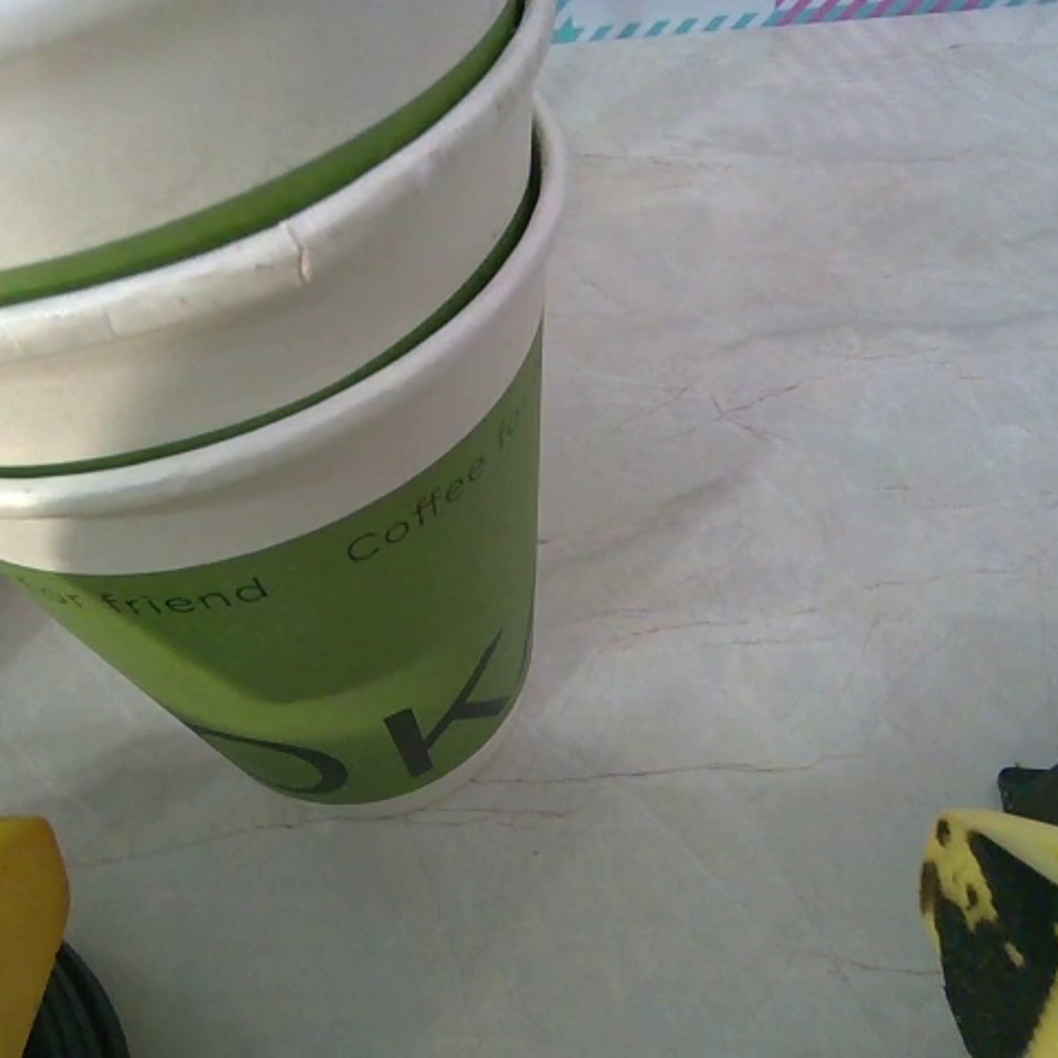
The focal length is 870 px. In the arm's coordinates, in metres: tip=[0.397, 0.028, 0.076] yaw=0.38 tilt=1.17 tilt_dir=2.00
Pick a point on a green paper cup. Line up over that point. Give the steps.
Green paper cup: pixel (314, 583)
Where the gripper would land: (533, 999)
Offset right in the image ≈ -0.017 m
Offset up in the image ≈ 0.023 m
Image right, in the arm's axes = (cos(yaw), sin(yaw)) = (cos(0.38), sin(0.38)) = (0.929, 0.371)
Image up, in the arm's axes = (-sin(yaw), cos(yaw)) = (-0.371, 0.929)
Move = offset right · image right + offset up · image up = -0.017 · (0.929, 0.371) + 0.023 · (-0.371, 0.929) = (-0.024, 0.015) m
New position = tip + move = (0.397, 0.028) + (-0.024, 0.015) = (0.373, 0.043) m
Length of the move = √((-0.024)² + 0.015²) = 0.028 m
Lined up to begin with (within 0.02 m)? 0.028 ≥ 0.02, so no
